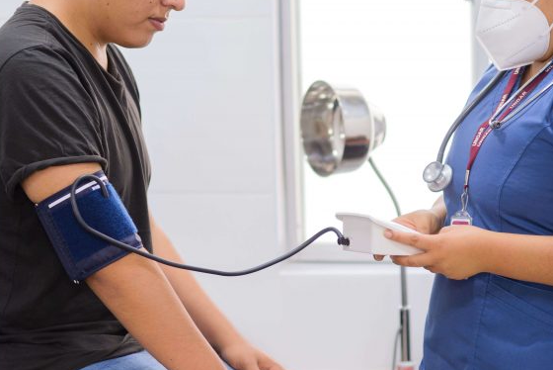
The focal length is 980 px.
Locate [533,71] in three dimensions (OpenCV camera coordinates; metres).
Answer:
(0.41, -0.18, 1.58)

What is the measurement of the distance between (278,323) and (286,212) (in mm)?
284

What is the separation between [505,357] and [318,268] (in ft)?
3.56

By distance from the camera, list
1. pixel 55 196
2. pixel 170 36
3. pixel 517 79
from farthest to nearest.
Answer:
1. pixel 170 36
2. pixel 517 79
3. pixel 55 196

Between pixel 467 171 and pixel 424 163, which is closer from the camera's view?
pixel 467 171

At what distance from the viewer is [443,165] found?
5.12 feet

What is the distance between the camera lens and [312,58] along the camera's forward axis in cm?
255

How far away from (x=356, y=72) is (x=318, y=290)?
569 millimetres

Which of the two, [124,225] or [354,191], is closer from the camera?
[124,225]

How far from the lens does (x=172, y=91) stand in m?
2.46

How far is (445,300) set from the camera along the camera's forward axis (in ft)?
5.15

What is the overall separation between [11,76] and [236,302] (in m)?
1.24

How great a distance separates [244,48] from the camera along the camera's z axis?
243 cm

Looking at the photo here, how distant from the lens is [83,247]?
1.35m

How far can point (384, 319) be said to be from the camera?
8.13 feet

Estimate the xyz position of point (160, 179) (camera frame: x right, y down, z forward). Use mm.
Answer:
(-294, -14, 2488)

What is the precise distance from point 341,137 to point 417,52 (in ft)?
3.91

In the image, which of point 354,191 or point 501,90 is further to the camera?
point 354,191

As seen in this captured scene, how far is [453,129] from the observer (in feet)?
5.24

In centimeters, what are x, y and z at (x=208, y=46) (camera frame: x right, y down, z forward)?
(-17, -34, 244)

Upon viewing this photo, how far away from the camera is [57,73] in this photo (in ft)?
4.59

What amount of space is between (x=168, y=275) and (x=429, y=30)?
109cm

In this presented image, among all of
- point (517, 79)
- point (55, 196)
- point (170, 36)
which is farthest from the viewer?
point (170, 36)
